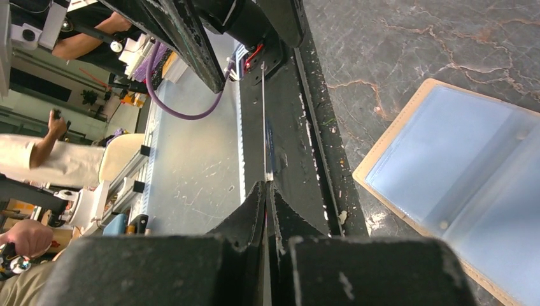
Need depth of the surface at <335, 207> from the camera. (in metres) The surface at <335, 207> sits about 0.268 metres away.
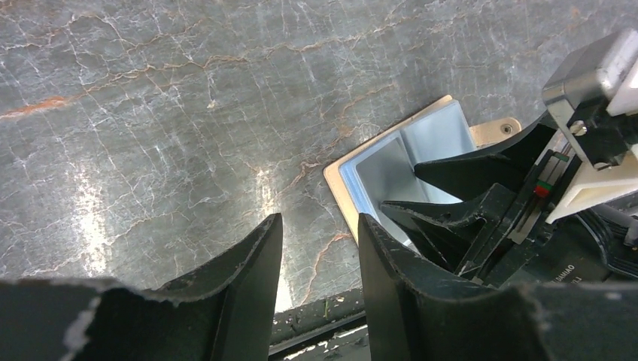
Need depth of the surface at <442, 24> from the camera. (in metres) The surface at <442, 24> sits about 0.316 metres away.
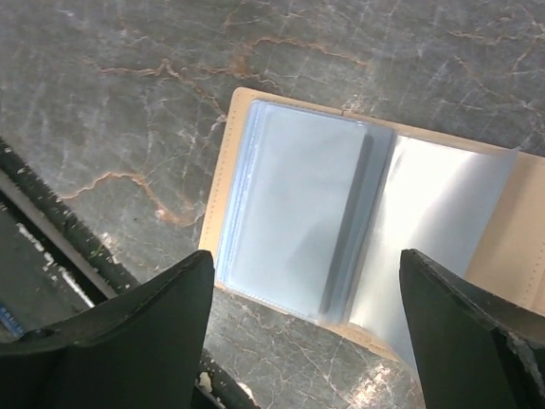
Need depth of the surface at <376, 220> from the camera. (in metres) The surface at <376, 220> sits about 0.181 metres away.
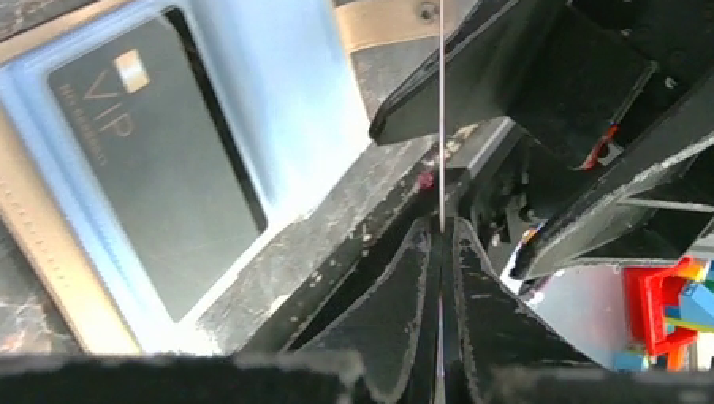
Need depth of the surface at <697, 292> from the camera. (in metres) The surface at <697, 292> sits about 0.782 metres away.
